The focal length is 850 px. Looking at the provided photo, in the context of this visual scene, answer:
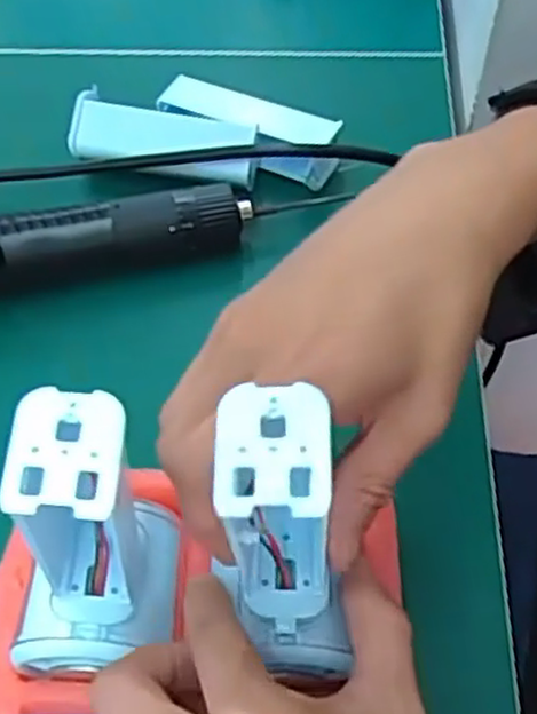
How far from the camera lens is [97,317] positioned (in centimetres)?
44.3

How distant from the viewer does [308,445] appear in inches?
7.51

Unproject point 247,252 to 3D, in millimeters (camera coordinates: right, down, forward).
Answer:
(-12, -55, 453)

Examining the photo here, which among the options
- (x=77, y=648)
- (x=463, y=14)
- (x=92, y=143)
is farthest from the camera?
(x=463, y=14)

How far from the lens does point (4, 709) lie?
280 millimetres

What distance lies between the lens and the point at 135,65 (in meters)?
0.56

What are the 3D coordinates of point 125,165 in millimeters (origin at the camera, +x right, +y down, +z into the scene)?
(-77, -102, 455)

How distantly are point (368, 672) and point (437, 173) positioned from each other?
15.4 centimetres

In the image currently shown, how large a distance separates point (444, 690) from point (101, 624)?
125 millimetres

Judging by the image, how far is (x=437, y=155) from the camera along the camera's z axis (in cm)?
27.9

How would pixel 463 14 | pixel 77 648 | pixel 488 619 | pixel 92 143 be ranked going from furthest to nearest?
pixel 463 14, pixel 92 143, pixel 488 619, pixel 77 648

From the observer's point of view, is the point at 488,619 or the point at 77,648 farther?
the point at 488,619

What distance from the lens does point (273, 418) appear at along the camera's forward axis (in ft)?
0.64

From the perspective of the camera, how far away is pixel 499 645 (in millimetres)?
310

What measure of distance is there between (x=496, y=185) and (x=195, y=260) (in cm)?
19.7

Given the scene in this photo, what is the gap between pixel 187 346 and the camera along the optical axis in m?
0.46

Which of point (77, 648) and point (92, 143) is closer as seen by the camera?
point (77, 648)

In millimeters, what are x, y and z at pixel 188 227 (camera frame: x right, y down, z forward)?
(-40, -63, 419)

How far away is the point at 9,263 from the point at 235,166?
0.13 meters

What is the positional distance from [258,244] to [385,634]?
251 millimetres

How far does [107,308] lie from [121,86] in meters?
0.20

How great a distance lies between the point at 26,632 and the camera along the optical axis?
27.4cm

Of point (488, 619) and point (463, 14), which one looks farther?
point (463, 14)
